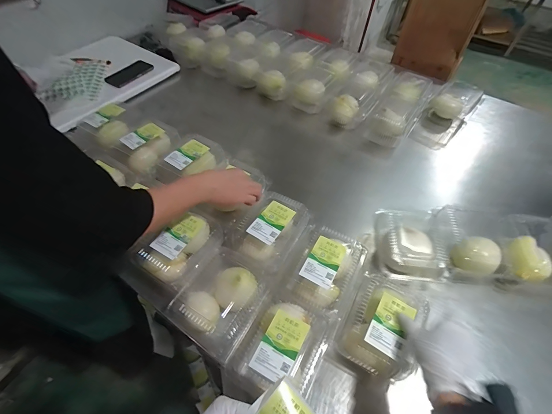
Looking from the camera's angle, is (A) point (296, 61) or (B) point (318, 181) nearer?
(A) point (296, 61)

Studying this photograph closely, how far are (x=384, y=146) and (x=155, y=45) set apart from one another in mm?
1003

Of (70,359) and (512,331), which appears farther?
(70,359)

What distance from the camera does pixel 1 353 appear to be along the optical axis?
1228 mm

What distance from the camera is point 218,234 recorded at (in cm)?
62.0

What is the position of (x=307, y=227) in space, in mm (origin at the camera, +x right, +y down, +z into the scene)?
(70, 47, 638)

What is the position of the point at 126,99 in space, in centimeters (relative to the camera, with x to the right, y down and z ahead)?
(-52.2, -37.5, 102.0)

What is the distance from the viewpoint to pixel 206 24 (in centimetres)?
121.5

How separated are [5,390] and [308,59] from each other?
6.002ft

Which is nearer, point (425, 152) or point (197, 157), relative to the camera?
point (197, 157)

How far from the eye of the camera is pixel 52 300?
61.4 cm

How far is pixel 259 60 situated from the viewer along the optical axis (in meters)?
1.055

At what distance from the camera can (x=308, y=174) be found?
1222 mm

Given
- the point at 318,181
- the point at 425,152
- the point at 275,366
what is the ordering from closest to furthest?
1. the point at 275,366
2. the point at 425,152
3. the point at 318,181

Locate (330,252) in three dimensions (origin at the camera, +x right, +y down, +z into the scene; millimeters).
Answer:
(107, 91, 562)

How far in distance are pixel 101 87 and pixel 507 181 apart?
55.27 inches

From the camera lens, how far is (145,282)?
62.7 cm

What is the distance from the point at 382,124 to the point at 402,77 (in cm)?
25.9

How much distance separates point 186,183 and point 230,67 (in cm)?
72.1

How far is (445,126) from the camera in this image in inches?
40.16

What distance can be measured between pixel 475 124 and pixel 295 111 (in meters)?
0.676

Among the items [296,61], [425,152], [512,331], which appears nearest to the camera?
[512,331]

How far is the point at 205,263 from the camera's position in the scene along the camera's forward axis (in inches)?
23.83
